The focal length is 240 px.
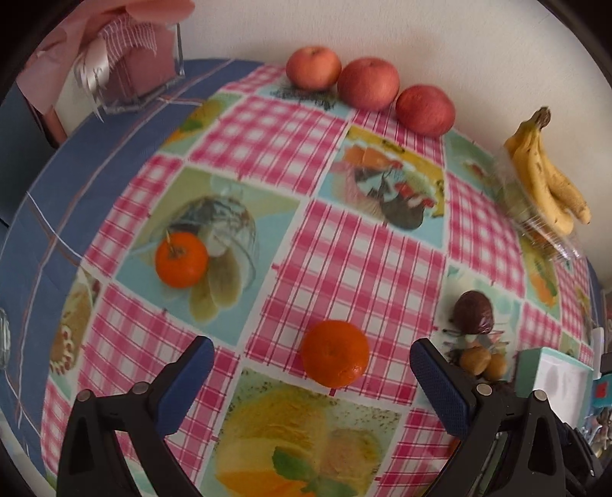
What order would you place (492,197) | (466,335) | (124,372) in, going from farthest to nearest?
(492,197)
(466,335)
(124,372)

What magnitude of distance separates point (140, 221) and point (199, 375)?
0.14 m

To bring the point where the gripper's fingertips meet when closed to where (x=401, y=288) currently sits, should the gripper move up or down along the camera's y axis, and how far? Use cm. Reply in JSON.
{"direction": "up", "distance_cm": 2.0}

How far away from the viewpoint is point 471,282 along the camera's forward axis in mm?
173

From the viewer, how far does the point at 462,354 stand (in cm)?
14.5

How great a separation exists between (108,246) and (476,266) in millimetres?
326

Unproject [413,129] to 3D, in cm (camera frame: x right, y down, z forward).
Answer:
(12.6, -17.1, 23.0)

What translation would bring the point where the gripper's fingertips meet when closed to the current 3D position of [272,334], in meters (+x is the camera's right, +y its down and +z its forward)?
(-0.024, 0.006, 0.013)

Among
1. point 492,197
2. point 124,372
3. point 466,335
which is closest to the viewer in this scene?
point 124,372

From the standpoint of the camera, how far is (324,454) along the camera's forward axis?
120mm

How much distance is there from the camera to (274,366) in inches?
5.38

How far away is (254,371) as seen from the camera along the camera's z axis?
0.13 metres

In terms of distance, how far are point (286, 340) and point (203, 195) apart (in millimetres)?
128

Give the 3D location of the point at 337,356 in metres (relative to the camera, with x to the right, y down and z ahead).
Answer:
(0.014, 0.045, 0.115)

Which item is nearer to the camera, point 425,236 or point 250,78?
point 425,236

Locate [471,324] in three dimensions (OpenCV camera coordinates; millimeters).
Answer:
(120, 41, 141)

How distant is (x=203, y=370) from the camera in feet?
0.30

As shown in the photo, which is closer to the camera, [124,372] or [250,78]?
[124,372]

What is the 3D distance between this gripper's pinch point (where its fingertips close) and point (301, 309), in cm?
2.3

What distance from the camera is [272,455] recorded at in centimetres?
11.5

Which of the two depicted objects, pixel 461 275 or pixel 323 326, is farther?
pixel 461 275

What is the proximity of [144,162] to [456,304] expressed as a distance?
310 millimetres

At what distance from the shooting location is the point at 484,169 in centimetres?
24.7

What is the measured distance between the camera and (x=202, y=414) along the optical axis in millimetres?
118

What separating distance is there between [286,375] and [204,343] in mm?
62

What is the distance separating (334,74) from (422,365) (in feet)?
1.02

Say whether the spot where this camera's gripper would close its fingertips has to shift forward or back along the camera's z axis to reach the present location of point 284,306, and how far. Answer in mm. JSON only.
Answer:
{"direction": "forward", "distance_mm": 20}
